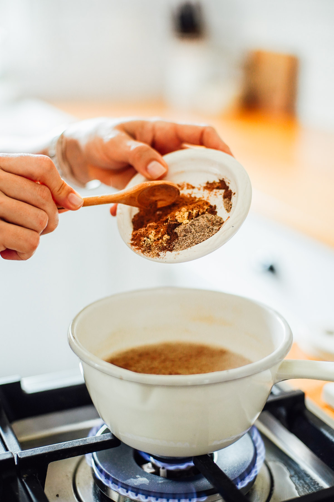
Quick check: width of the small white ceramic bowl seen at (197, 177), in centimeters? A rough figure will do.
Approx. 12 centimeters
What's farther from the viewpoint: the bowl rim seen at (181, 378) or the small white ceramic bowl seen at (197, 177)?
The small white ceramic bowl
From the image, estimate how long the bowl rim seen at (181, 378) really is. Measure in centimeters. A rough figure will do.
Approx. 14 centimeters
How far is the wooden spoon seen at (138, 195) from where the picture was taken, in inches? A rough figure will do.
Approx. 25 inches
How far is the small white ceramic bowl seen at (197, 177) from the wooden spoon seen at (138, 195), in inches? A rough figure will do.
Approx. 2 inches
